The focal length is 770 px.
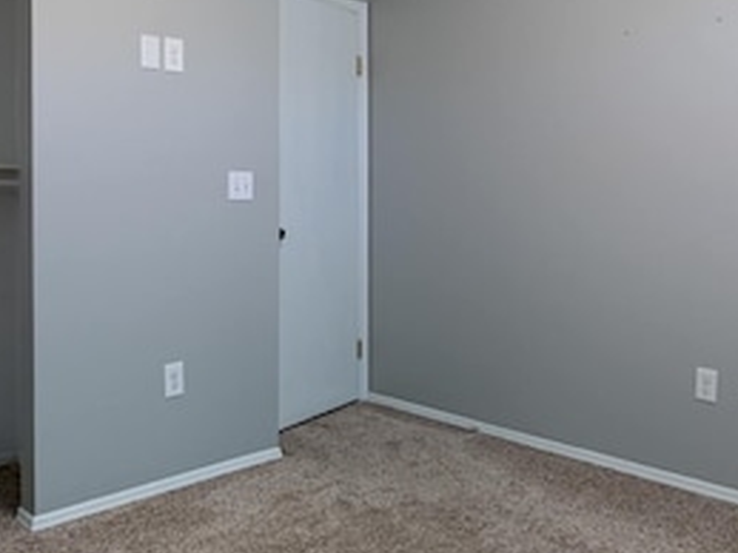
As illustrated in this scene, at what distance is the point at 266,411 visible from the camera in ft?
10.7

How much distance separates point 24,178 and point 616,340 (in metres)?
2.32

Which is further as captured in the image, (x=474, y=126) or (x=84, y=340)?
(x=474, y=126)

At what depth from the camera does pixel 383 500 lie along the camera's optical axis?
2884 mm

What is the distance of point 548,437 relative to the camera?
344 centimetres

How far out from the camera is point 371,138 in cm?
399

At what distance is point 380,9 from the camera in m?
3.88

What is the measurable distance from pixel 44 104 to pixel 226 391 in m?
1.31

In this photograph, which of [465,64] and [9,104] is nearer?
[9,104]

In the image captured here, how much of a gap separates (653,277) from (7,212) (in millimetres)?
2601

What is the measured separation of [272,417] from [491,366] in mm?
1041

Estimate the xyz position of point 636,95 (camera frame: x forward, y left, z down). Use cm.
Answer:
(301, -106, -73)

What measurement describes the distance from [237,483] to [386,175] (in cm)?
172

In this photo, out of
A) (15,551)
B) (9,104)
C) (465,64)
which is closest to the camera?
(15,551)

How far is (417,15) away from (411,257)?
47.8 inches

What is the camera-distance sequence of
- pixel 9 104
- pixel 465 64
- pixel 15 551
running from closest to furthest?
pixel 15 551
pixel 9 104
pixel 465 64

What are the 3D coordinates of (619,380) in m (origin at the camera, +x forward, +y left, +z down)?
(3.18, -1.00, 0.40)

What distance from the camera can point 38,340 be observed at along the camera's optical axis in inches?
101

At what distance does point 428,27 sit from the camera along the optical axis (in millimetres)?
3678

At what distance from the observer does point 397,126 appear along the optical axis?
12.7 ft

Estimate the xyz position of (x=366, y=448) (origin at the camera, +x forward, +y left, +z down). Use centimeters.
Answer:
(343, 2, 73)

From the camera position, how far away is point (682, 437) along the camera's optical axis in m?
3.03
